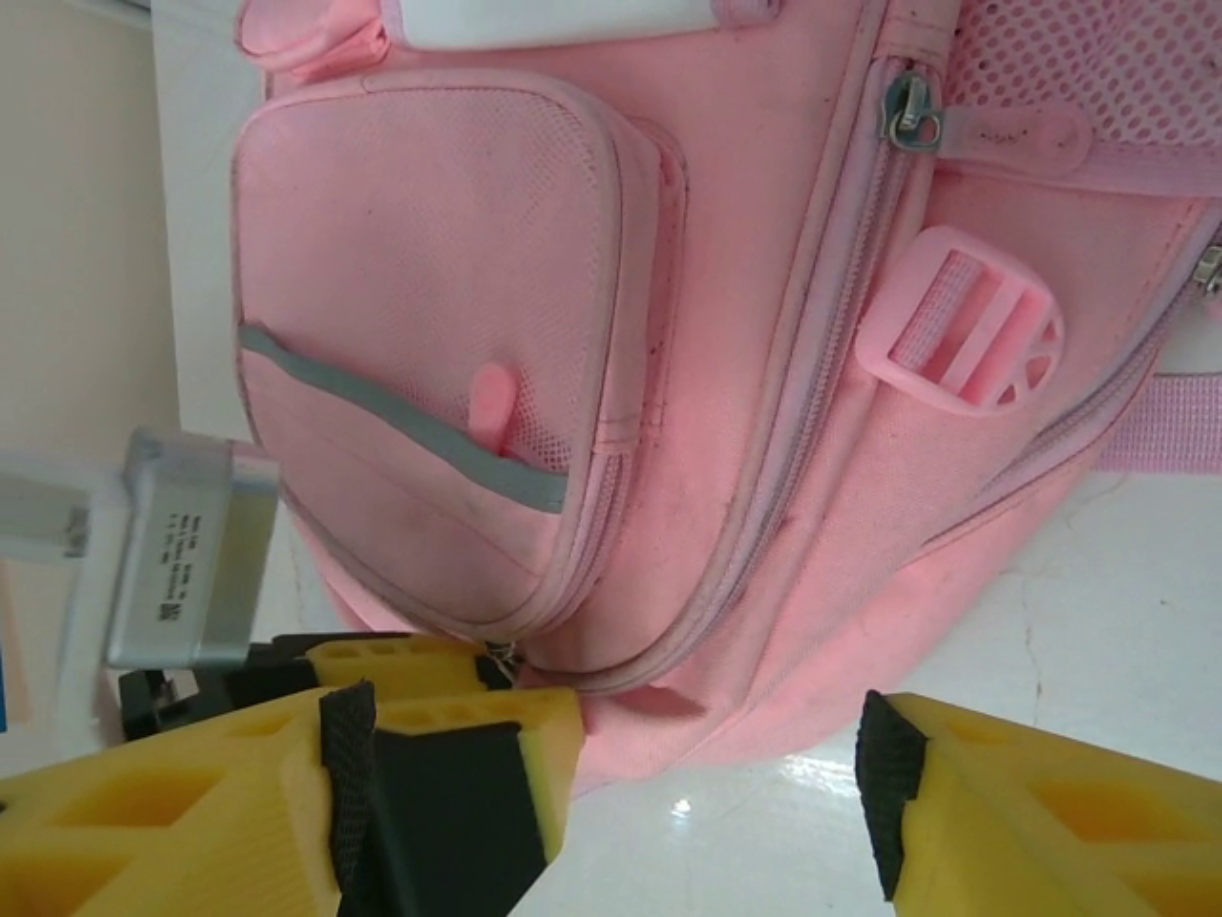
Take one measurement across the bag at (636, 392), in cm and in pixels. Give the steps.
Physical span ≈ 29.5 cm
Opposite edges: (243, 396), (1142, 388)
Span in pixels = √((1142 - 243)² + (396 - 388)²) = 899 px
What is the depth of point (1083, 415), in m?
0.173
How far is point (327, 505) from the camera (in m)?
0.261
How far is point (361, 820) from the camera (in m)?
0.093
